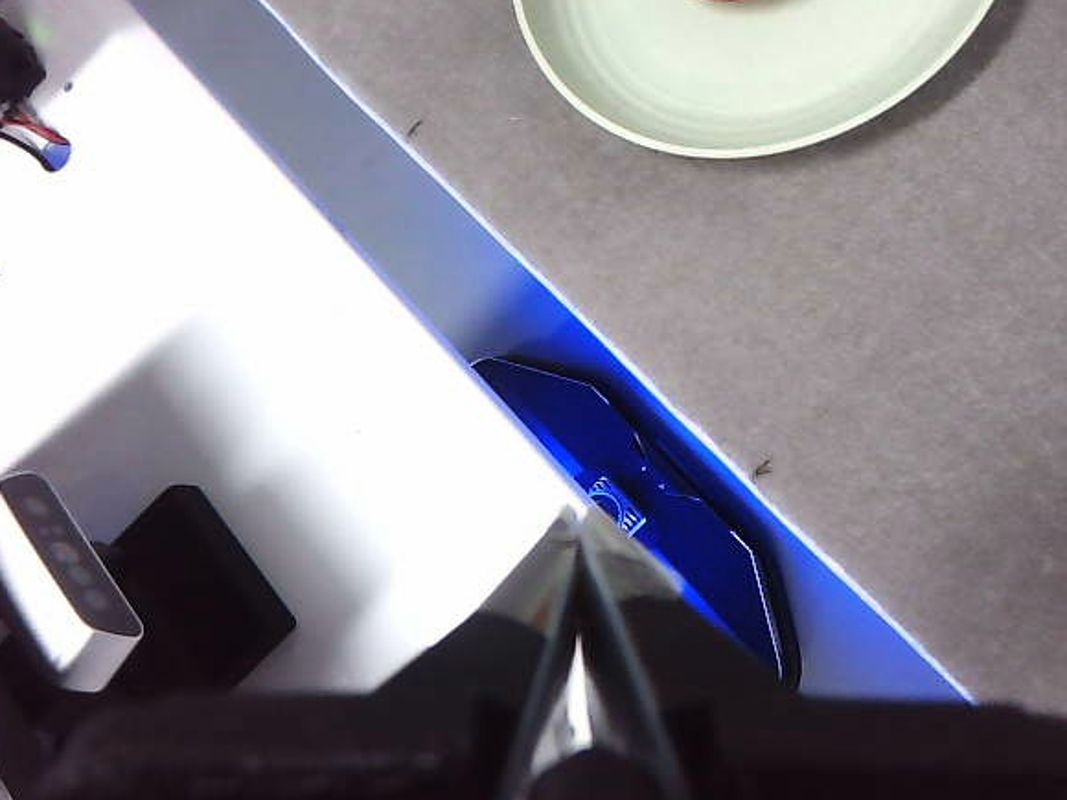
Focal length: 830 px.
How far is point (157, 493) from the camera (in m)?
0.388
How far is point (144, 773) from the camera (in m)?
0.052
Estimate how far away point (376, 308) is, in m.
0.370
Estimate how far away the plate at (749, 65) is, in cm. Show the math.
Physical size ≈ 16.8 cm
Edges: (528, 47), (961, 47)
Size in the image = 961 − 528 = 433 px
Depth = focal length × physical size / size in the image = 830 × 16.8 / 433 = 32.2 cm
